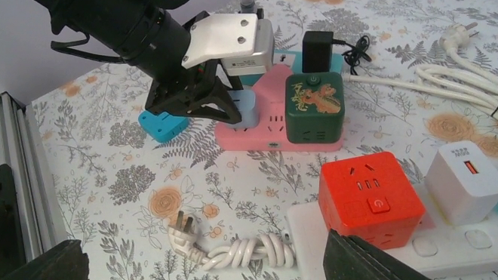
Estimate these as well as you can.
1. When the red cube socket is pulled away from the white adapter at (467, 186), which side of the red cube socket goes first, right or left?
left
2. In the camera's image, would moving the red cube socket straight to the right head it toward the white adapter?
yes
